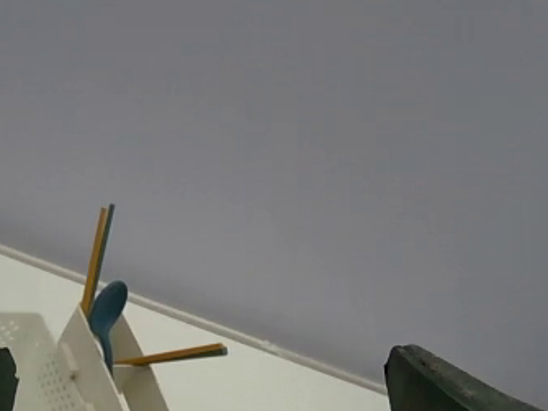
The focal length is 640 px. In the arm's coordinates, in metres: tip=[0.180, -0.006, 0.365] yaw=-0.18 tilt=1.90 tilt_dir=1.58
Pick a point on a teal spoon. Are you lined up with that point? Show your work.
Teal spoon: at (107, 315)
Spot straight below the gripper: below the picture
Offset right in the picture ≈ 0.002 m
Offset up in the picture ≈ 0.294 m
Picture right, in the arm's axes = (cos(yaw), sin(yaw)) = (cos(-0.18), sin(-0.18)) = (0.984, -0.179)
Picture up, in the arm's axes = (-sin(yaw), cos(yaw)) = (0.179, 0.984)
Move = offset right × picture right + offset up × picture up = 0.002 × (0.984, -0.179) + 0.294 × (0.179, 0.984) = (0.055, 0.289) m
Target = tip + move = (0.180, -0.006) + (0.055, 0.289) = (0.235, 0.283) m
Distance to move = √(0.055² + 0.289²) = 0.294 m
Lined up (within 0.02 m)? 0.294 ≥ 0.02, so no
